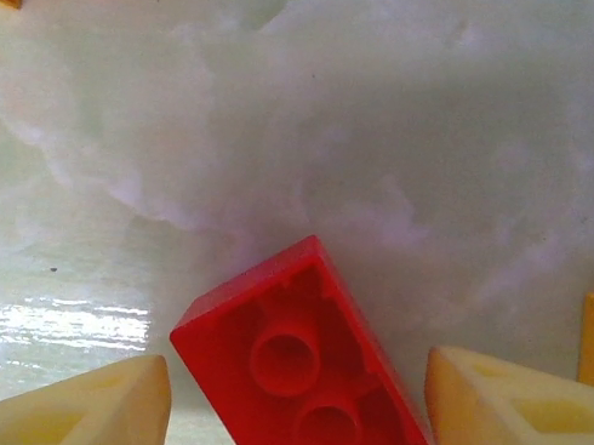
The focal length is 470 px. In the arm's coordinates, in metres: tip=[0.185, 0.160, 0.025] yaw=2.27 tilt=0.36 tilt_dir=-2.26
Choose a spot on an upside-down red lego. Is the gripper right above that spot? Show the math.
Upside-down red lego: pixel (315, 388)
Spot straight below the gripper: (297, 373)
Offset right in the picture ≈ 0.004 m
Offset up in the picture ≈ -0.002 m
Picture right, in the arm's axes = (cos(yaw), sin(yaw)) = (cos(2.27), sin(2.27)) = (-0.644, 0.765)
Picture up, in the arm's axes = (-sin(yaw), cos(yaw)) = (-0.765, -0.644)
Move = offset right × picture right + offset up × picture up = 0.004 × (-0.644, 0.765) + (-0.002) × (-0.765, -0.644) = (-0.001, 0.004) m
New position = tip + move = (0.185, 0.160) + (-0.001, 0.004) = (0.184, 0.164) m
Distance to move = √((-0.001)² + 0.004²) = 0.004 m
Lined up (within 0.02 m)? 0.004 < 0.02, so yes
